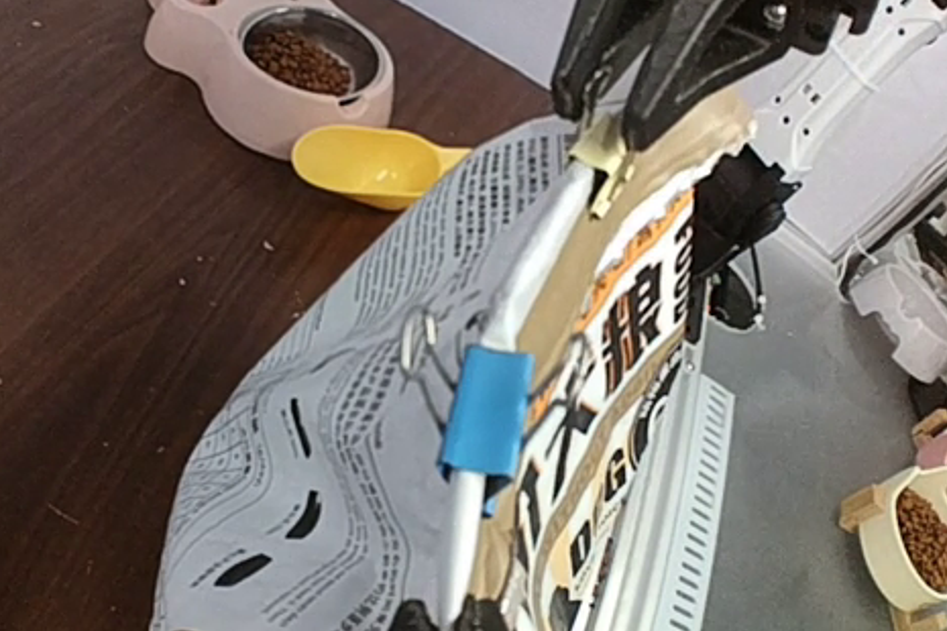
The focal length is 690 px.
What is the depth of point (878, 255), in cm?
72.1
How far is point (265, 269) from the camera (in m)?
0.438
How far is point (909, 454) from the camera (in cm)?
60.0
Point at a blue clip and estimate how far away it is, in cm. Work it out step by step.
Location: (491, 399)
Edges: (450, 413), (522, 426)
Apparent size = sqrt((522 - 450)^2 + (426 - 413)^2) = 73 px
Real size: about 1.2 cm
Depth = focal length * real size / apparent size = 690 * 1.2 / 73 = 11.3 cm
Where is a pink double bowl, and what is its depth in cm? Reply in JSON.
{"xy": [198, 37], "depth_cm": 49.3}
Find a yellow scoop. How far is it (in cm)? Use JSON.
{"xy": [377, 165], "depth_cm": 47.5}
